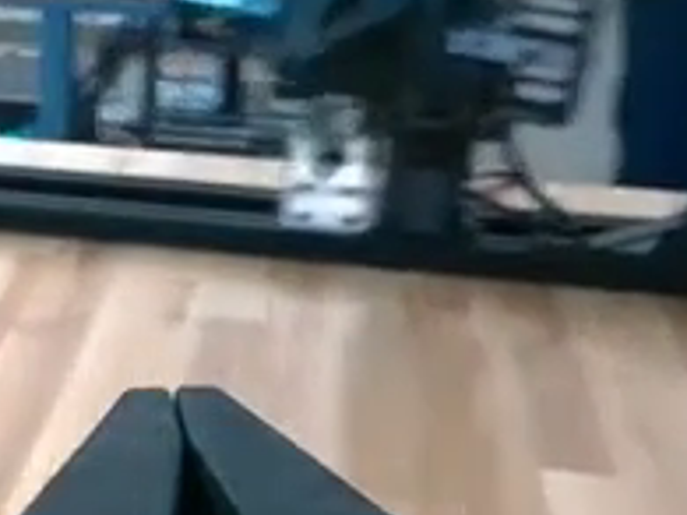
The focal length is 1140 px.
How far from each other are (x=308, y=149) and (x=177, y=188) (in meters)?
0.112

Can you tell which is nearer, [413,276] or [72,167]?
[413,276]

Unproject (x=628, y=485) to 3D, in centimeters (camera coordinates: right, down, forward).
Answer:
(11.9, 9.9, 53.8)

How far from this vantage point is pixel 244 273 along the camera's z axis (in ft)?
2.296

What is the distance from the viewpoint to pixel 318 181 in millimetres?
783

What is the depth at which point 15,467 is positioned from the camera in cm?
49.0

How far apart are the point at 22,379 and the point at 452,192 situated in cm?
29.0

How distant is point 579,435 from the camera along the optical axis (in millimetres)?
571

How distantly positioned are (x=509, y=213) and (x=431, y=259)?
6.5 centimetres

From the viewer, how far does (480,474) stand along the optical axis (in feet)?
1.746

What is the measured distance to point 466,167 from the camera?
712mm

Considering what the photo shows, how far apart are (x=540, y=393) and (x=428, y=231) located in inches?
6.11

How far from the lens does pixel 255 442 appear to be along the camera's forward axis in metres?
0.093

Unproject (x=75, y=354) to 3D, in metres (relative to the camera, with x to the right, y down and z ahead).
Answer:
(-0.140, 0.051, 0.586)

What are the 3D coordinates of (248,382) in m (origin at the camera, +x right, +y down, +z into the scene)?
(-0.049, 0.063, 0.580)

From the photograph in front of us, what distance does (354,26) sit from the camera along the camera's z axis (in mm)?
456

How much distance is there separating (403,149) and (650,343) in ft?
0.570

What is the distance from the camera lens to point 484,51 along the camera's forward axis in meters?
0.483

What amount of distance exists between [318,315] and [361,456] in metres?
0.138
